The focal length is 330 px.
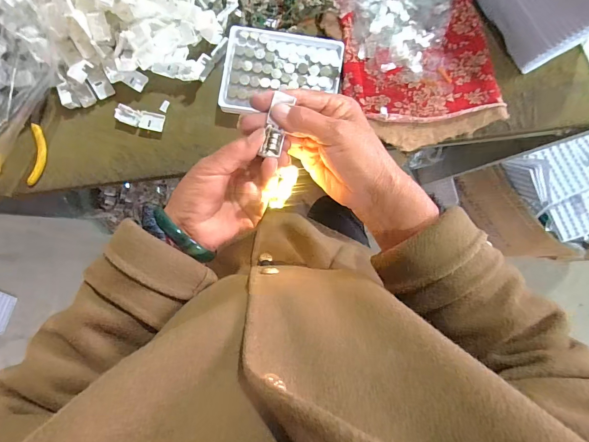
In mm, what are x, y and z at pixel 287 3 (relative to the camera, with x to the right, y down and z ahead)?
(-9, -243, 374)

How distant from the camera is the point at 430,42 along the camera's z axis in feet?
1.28

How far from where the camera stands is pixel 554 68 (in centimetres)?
40.9

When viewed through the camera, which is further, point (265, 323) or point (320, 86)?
point (320, 86)

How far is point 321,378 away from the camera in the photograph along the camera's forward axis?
0.20m

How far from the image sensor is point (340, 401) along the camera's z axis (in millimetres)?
187

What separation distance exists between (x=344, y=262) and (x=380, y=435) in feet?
0.81

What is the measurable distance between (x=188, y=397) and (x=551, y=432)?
0.18 metres

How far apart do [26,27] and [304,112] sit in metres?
0.33

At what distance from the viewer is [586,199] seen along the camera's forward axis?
2.574ft

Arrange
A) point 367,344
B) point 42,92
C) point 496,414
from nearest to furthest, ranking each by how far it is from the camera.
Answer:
point 496,414 < point 367,344 < point 42,92

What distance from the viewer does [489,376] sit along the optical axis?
0.18 metres

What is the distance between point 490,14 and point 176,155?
0.40 metres

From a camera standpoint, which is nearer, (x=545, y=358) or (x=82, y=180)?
(x=545, y=358)

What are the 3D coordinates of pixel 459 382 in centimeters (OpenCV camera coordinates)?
(8.7, 8.6, 18.4)

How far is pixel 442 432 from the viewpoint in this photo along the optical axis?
6.68 inches

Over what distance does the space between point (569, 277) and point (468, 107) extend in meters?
1.03

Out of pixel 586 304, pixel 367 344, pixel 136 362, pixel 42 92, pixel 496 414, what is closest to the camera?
pixel 496 414

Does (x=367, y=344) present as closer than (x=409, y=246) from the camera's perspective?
Yes

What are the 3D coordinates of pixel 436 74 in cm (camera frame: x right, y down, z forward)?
(15.8, -16.4, 38.6)

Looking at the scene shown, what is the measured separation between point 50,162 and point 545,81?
585 millimetres

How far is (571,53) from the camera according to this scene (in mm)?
411

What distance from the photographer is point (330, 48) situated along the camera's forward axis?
1.246 feet
